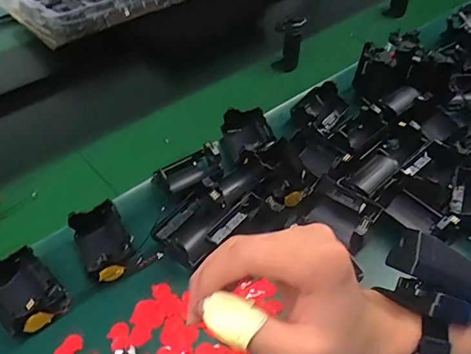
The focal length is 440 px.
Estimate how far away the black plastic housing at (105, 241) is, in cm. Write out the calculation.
Opposite edges: (90, 210), (117, 279)
Actual size ≈ 7.2 cm
Size in pixels = √((117 − 90)² + (279 − 210)²) = 74 px
Depth = focal length × actual size / size in pixels = 440 × 7.2 / 74 = 42.8 cm
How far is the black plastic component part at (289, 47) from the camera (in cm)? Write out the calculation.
Opposite edges: (292, 17), (281, 72)
Actual size ≈ 9.0 cm
Size in pixels = √((292 − 281)² + (72 − 17)²) = 56 px
Depth = focal length × actual size / size in pixels = 440 × 9.0 / 56 = 70.7 cm
